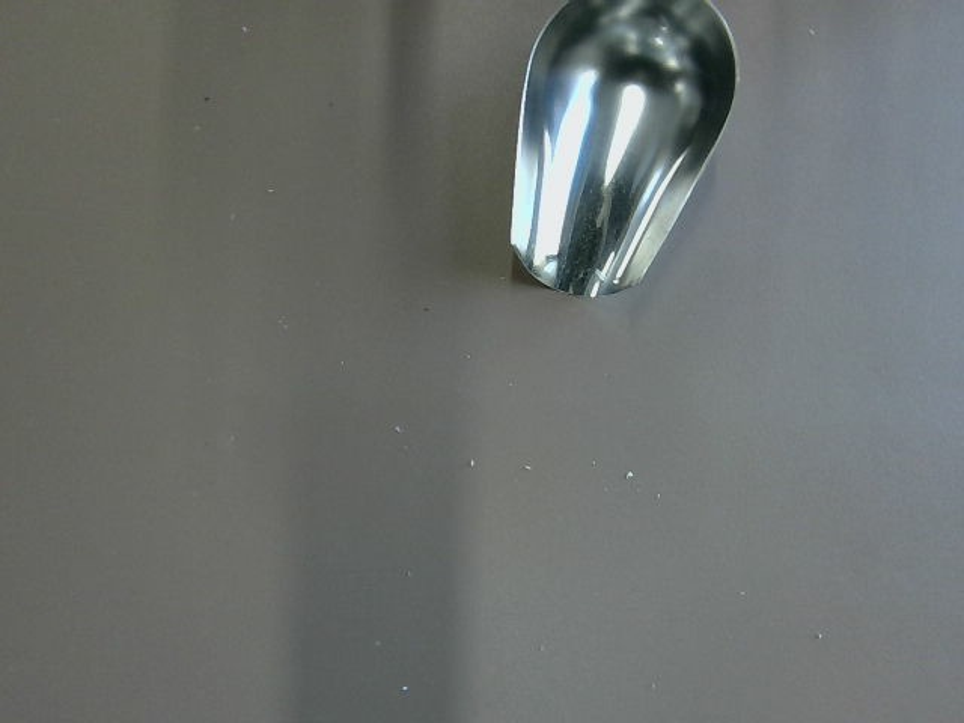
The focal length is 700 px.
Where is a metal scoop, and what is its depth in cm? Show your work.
Pixel: (630, 82)
Endpoints: (520, 131), (708, 156)
Size in the image = sqrt((708 - 520)**2 + (156 - 131)**2) = 190 px
Actual size ~ 9.0 cm
Distance = focal length * actual size / size in the image = 700 * 9.0 / 190 = 33.2 cm
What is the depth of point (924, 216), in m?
0.348
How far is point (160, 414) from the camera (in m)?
0.376
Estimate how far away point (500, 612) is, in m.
0.359
